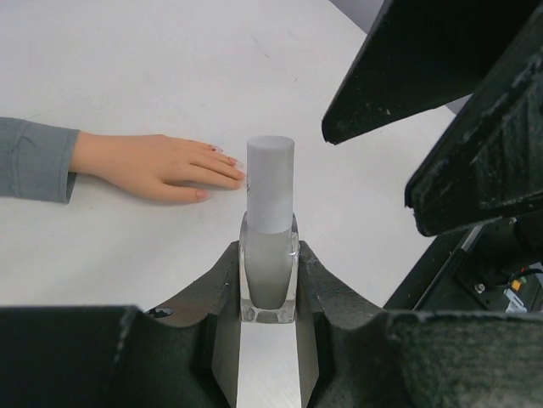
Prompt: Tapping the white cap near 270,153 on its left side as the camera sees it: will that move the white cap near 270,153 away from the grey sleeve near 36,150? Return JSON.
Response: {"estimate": "yes"}

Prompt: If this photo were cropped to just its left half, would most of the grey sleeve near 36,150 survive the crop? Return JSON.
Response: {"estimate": "yes"}

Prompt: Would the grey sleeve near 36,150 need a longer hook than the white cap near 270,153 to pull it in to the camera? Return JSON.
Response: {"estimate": "yes"}

